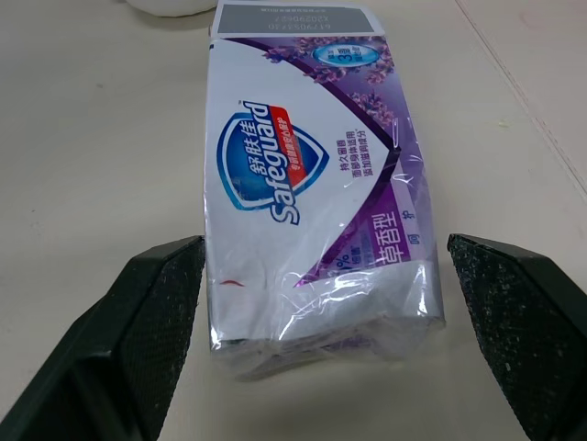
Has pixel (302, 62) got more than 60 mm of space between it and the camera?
yes
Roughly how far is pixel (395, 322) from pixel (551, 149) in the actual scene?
about 104 mm
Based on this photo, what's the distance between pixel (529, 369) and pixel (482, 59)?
about 139 mm
